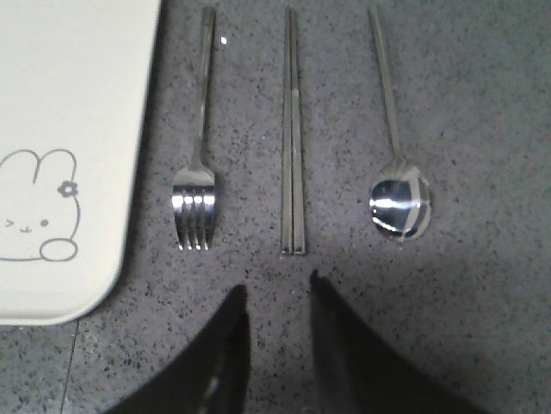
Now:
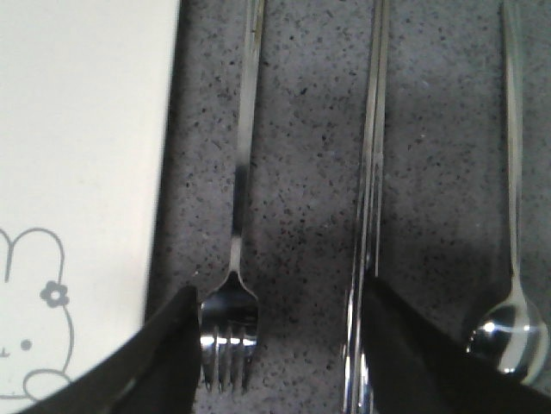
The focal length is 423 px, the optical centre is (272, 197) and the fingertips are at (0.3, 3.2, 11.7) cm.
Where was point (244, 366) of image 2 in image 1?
[205, 222]
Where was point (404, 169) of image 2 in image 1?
[315, 101]
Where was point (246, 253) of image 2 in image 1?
[207, 158]
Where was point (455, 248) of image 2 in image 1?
[357, 145]
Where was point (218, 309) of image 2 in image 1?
[185, 183]
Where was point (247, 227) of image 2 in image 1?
[207, 142]
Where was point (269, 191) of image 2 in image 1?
[221, 120]
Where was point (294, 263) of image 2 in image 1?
[242, 162]
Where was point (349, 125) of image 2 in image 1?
[274, 78]
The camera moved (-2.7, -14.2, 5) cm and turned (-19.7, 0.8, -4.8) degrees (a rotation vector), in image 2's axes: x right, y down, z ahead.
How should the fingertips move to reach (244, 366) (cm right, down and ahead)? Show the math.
Match in image 1: (205, 222)
Lens distortion: small
With the camera's turn undone = (205, 222) rotated by (19.7, -0.8, 4.8) degrees = (200, 67)
Shift in y = 67 - 366 = -299 px
Pixels from centre = 67 - 197 = -130 px
Depth = (focal length × move down - pixels from centre × move ahead) / shift = (423 × (-14.2) - (-130) × 5) / (-299) = (-6006.6 - (-650)) / (-299) = -5356.6 / (-299) = 17.9 cm
Right of the camera = (x - centre x) × depth / focal length = (244 - 272) × 17.9 / 423 = -1.2 cm
Down from the camera = (y - centre y) × depth / focal length = (366 - 197) × 17.9 / 423 = 7.2 cm
Offset = (right, down, depth) - fingertips = (-1.2, 7.2, 17.9) - (0.3, 3.2, 11.7) = (-1.5, 4.0, 6.2) cm
Would closing now pinch that exact spot? no
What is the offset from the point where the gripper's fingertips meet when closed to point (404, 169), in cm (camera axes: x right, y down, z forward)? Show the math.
Match in image 1: (315, 101)
Lens distortion: small
With the camera's turn undone = (315, 101) rotated by (19.7, -0.8, 4.8) degrees = (331, -67)
Shift in y = -67 - 169 = -236 px
Pixels from centre = -67 - 197 = -264 px
Depth = (focal length × move down - pixels from centre × move ahead) / shift = (423 × (-14.2) - (-264) × 5) / (-236) = (-6006.6 - (-1320)) / (-236) = -4686.6 / (-236) = 19.9 cm
Right of the camera = (x - centre x) × depth / focal length = (404 - 272) × 19.9 / 423 = 6.2 cm
Down from the camera = (y - centre y) × depth / focal length = (169 - 197) × 19.9 / 423 = -1.3 cm
Offset = (right, down, depth) - fingertips = (6.2, -1.3, 19.9) - (0.3, 3.2, 11.7) = (5.9, -4.5, 8.2) cm
Would closing now pinch that exact spot? no
